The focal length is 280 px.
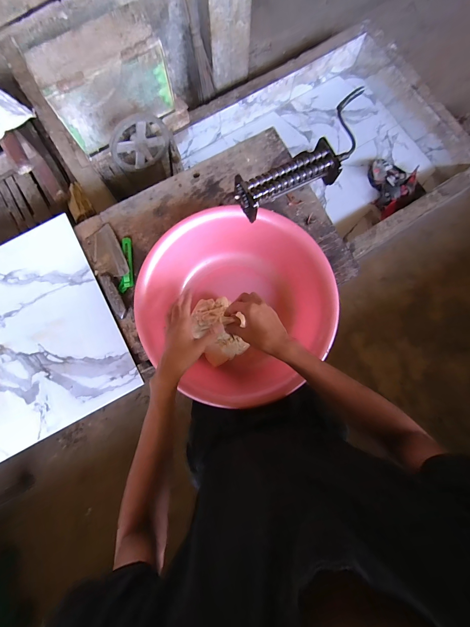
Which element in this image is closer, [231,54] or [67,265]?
[67,265]

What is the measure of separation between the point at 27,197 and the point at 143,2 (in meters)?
1.073

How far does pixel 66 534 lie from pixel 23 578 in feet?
0.951

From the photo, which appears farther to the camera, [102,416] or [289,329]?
[102,416]

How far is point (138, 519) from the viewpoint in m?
0.363

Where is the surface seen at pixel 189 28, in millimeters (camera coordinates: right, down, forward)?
(-237, -1484, 1435)

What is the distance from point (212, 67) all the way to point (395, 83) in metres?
1.111

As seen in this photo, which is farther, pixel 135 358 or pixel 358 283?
pixel 358 283

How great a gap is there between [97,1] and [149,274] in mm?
1467

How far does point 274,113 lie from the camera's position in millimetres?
1781

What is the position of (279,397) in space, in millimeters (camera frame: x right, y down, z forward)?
(88, 168, 551)

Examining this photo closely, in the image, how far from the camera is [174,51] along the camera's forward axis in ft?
5.084

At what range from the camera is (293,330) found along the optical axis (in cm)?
65.1

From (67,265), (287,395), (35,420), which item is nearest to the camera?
(287,395)

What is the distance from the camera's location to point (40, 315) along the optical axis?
0.681m

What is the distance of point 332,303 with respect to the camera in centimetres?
57.6

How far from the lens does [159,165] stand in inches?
42.51

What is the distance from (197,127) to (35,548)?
231.1 cm

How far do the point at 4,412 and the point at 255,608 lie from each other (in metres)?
0.723

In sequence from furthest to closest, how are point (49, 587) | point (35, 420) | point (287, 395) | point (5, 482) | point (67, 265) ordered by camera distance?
point (5, 482) > point (49, 587) > point (67, 265) > point (35, 420) > point (287, 395)

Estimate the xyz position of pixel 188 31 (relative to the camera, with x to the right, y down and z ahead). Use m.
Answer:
(-0.247, -1.486, 1.453)

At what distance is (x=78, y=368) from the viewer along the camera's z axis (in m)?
0.651

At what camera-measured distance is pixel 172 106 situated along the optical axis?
96.9 cm
